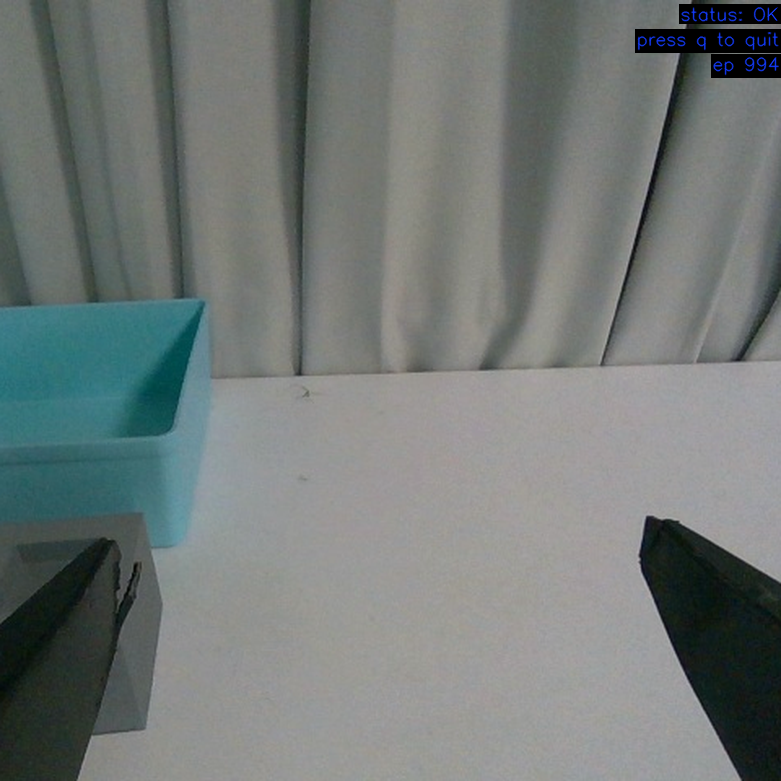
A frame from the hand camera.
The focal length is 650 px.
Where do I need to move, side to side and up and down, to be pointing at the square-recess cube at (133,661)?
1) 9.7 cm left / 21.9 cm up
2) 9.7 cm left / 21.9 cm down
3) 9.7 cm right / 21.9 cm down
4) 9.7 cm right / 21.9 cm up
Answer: 2
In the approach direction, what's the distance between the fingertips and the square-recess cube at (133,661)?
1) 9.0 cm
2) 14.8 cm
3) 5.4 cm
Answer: 2
